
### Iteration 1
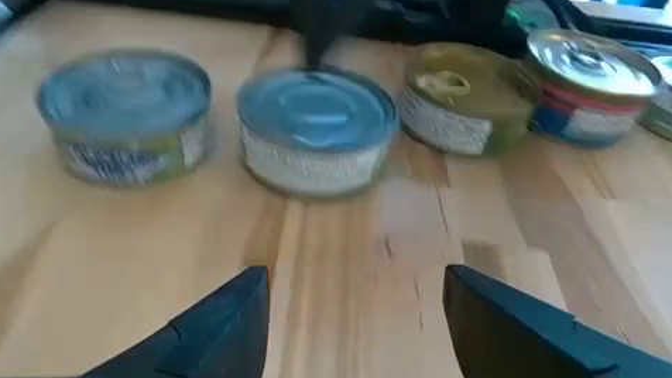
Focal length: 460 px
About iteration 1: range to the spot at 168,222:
217 mm

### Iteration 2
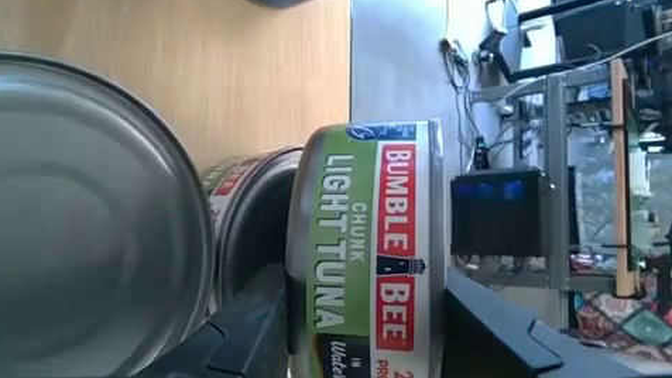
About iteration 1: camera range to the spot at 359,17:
190 mm
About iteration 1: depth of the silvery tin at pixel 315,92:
259 mm
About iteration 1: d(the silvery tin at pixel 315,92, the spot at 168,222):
107 mm
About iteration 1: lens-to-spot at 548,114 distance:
303 mm
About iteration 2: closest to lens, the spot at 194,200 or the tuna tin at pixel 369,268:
the tuna tin at pixel 369,268
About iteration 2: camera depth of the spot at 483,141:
3098 mm
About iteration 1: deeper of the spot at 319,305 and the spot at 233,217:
the spot at 233,217
